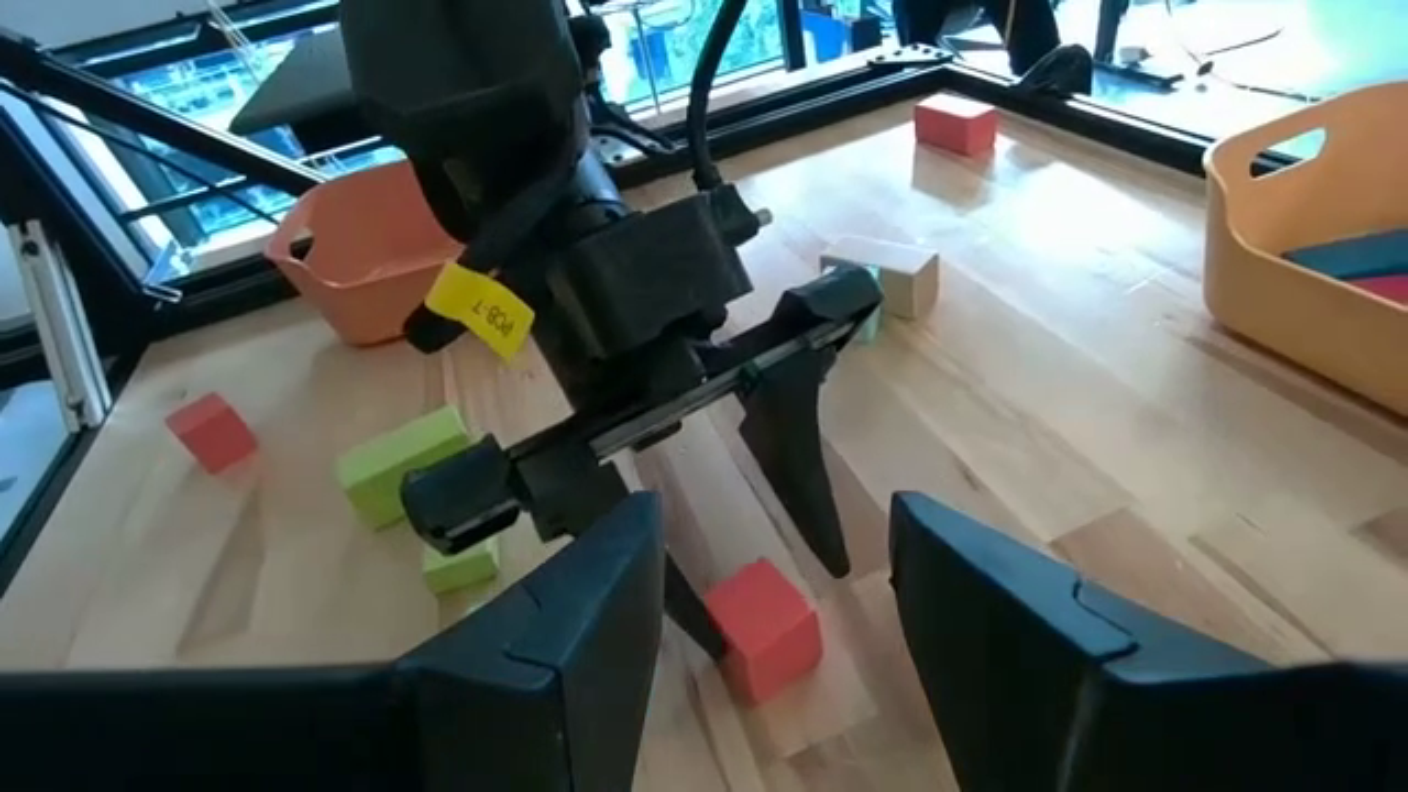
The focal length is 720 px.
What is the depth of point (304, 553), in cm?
33.8
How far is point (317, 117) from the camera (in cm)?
86.5
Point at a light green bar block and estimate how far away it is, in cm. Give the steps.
Position in the image: (408, 449)
Edges: (349, 498), (469, 438)
Size in pixels = √((469 − 349)² + (498 − 438)²) = 134 px
True size ≈ 5.9 cm
Distance = focal length × true size ÷ size in pixels = 720 × 5.9 ÷ 134 = 31.7 cm
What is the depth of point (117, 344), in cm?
53.7
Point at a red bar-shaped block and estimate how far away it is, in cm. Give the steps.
Position in the image: (955, 122)
Edges: (916, 114), (995, 134)
Size in pixels = √((995 − 916)² + (134 − 114)²) = 81 px
True size ≈ 6.5 cm
Distance = focal length × true size ÷ size in pixels = 720 × 6.5 ÷ 81 = 57.8 cm
